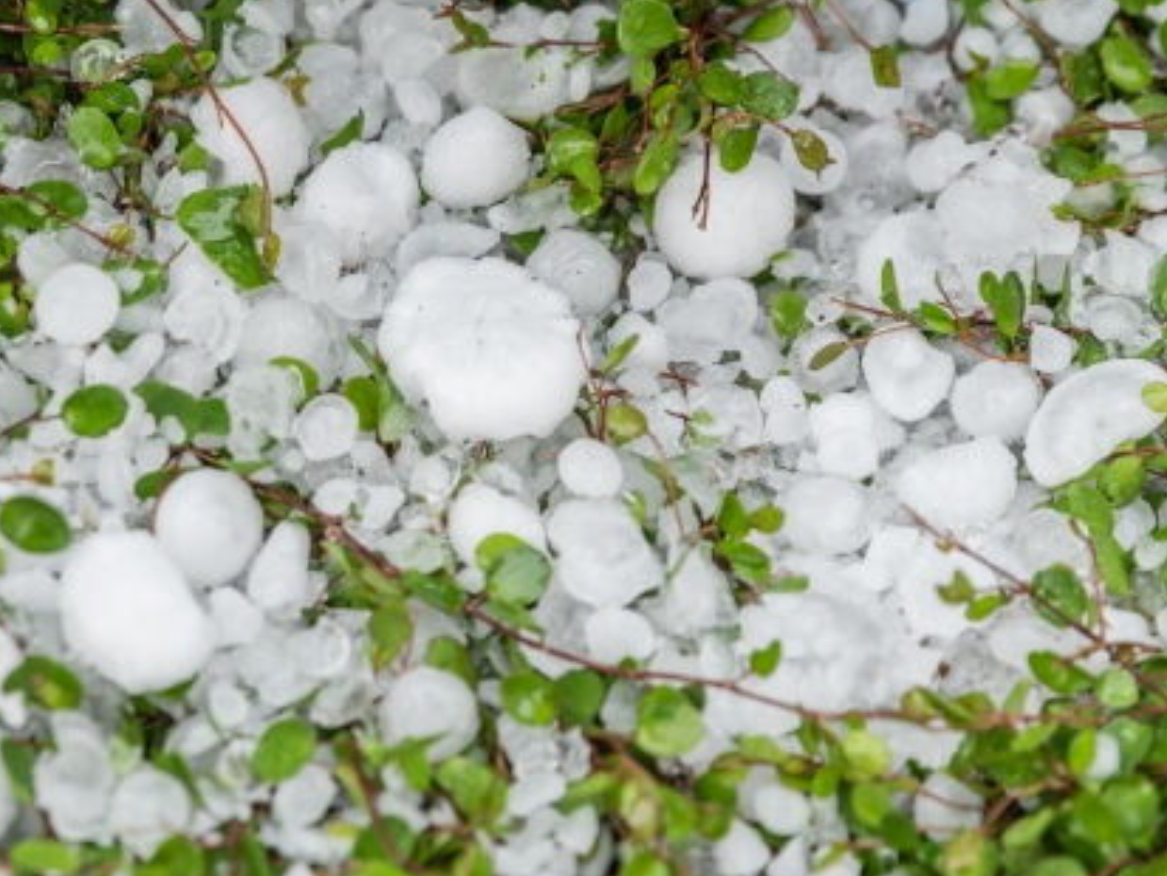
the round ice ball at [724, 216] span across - 26 mm
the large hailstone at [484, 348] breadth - 35 mm
